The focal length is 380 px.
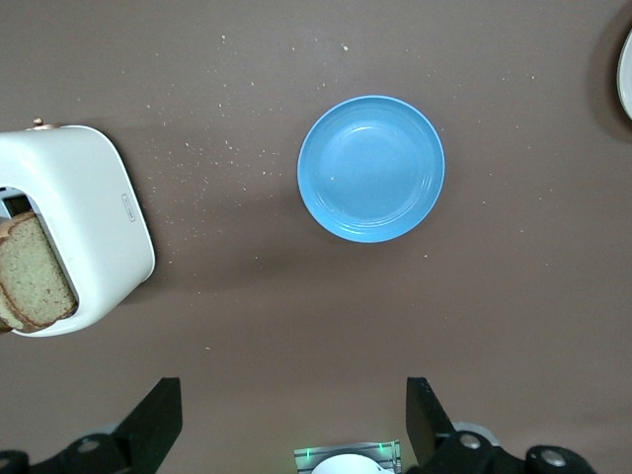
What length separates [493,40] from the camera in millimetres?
484

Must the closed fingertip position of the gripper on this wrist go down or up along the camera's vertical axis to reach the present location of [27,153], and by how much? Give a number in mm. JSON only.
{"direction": "up", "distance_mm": 148}

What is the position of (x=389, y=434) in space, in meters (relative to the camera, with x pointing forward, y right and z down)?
(0.691, 0.127, 0.350)

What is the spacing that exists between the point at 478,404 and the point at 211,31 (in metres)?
0.72

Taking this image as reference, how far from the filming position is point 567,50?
1.607 ft

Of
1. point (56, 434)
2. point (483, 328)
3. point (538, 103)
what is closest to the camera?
point (538, 103)

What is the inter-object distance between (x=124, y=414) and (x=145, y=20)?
0.62 m

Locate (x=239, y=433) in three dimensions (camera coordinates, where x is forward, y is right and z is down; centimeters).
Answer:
(68.5, -14.4, 34.5)

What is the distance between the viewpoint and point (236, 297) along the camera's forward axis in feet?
1.96

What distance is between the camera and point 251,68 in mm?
491

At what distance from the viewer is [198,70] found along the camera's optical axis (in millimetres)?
490

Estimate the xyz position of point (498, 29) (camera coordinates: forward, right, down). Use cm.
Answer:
(48.0, 22.6, -26.9)

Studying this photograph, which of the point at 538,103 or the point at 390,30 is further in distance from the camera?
the point at 538,103

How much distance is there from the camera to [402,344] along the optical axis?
629 mm

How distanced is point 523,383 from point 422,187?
1.337 feet

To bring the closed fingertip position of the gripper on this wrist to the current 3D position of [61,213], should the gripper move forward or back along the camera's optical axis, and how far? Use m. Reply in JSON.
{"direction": "forward", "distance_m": 0.225}

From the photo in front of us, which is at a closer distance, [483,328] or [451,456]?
[451,456]

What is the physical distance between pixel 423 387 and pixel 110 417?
0.72m

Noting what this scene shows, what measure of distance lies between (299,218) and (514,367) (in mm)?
449

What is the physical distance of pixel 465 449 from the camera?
0.10 metres

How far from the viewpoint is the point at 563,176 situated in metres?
0.54

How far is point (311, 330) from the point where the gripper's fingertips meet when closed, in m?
0.46

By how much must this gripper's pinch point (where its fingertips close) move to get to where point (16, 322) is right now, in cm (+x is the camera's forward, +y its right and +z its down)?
(18.5, -26.9, 1.3)

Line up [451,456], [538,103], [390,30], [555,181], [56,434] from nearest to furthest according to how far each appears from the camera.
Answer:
1. [451,456]
2. [390,30]
3. [538,103]
4. [555,181]
5. [56,434]

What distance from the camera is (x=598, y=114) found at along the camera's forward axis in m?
0.52

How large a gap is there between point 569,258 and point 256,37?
0.55 metres
